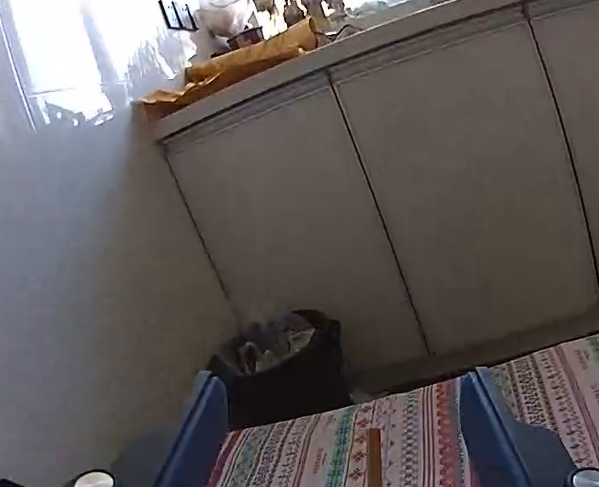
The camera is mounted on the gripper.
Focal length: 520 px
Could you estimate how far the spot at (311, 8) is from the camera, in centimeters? 147.8 cm.
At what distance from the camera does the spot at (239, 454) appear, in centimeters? 61.4 cm.
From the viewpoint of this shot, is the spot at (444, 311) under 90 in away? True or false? True.
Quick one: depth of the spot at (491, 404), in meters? 0.094 m.
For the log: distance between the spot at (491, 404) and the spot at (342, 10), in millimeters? 1563 mm.
